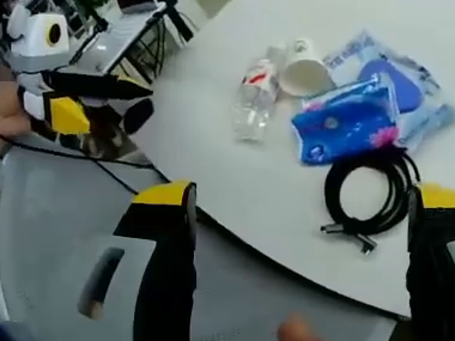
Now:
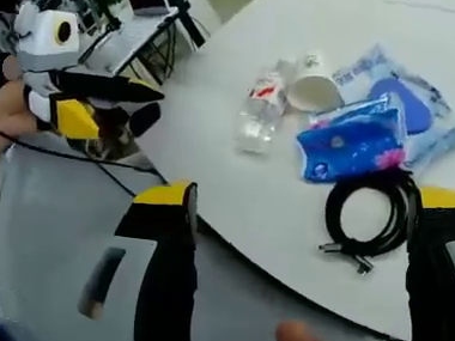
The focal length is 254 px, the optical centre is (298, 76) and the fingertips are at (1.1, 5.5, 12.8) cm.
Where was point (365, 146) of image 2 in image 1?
[359, 126]
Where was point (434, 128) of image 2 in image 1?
[424, 106]
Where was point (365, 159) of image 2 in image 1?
[360, 139]
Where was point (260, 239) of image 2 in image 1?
[261, 226]
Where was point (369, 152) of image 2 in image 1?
[363, 131]
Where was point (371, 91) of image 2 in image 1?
[362, 73]
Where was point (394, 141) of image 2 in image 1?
[388, 119]
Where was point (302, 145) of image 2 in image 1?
[297, 128]
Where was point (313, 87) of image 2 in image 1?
[304, 71]
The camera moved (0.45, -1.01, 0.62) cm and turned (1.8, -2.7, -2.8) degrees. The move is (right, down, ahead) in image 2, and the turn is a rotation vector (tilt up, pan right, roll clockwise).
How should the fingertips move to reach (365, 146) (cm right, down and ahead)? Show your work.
Same point in image 1: (359, 126)
Lens distortion: small
Corrected for the turn = (359, 126) rotated by (-1.8, 2.7, 2.8) degrees = (370, 138)
Parallax in y = 138 - 146 = -8 px, too small to triangulate
Depth by eye ≈ 29.4 cm
Right of the camera ≈ 8.2 cm
Down from the camera ≈ 8.5 cm
From the fingertips = (right, down, depth) - fingertips = (8.2, 8.5, 29.4) - (1.1, 5.5, 12.8) = (7.1, 3.0, 16.6) cm
Would the fingertips close on that exact spot? no
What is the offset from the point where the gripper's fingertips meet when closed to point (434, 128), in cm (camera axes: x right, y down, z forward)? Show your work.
Same point in image 1: (424, 106)
Lens distortion: too large to triangulate
Depth by eye ≈ 29.5 cm
Right of the camera ≈ 17.8 cm
Down from the camera ≈ 6.8 cm
From the fingertips = (right, down, depth) - fingertips = (17.8, 6.8, 29.5) - (1.1, 5.5, 12.8) = (16.7, 1.3, 16.7) cm
Would the fingertips close on that exact spot? no
